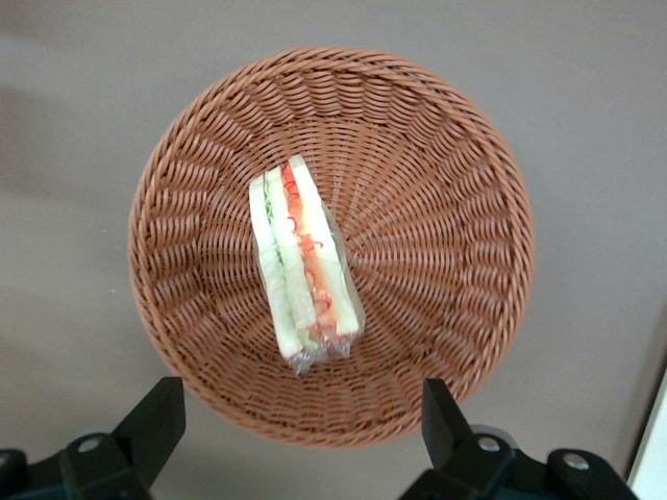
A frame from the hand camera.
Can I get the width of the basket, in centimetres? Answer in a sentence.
The breadth of the basket is about 29.1 cm.
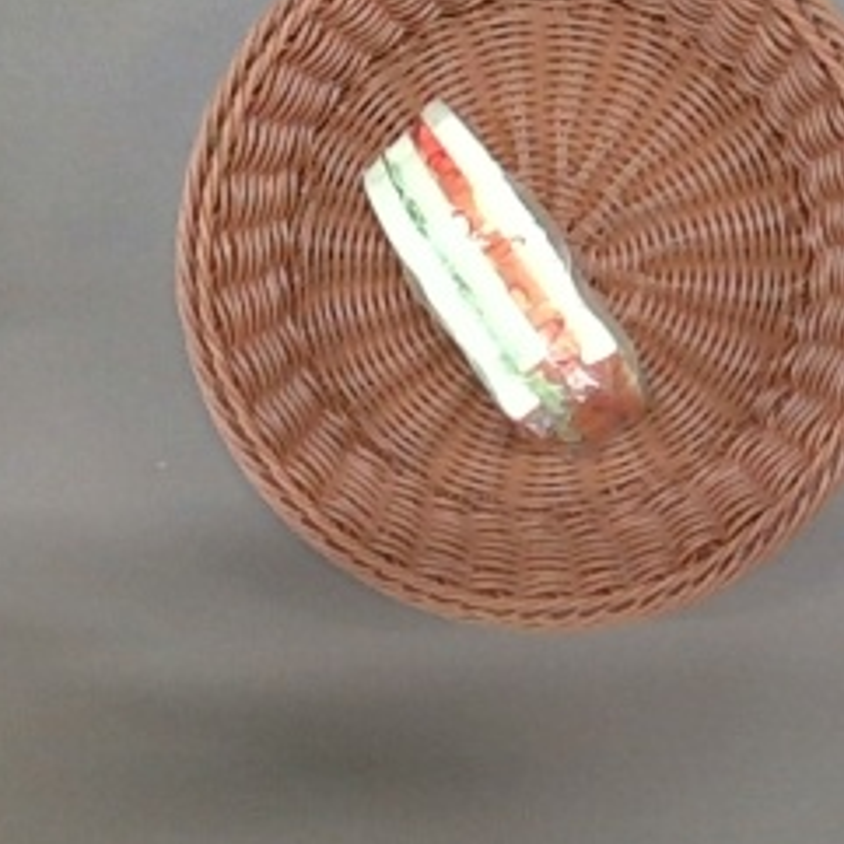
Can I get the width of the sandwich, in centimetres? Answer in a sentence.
The breadth of the sandwich is about 5.0 cm.
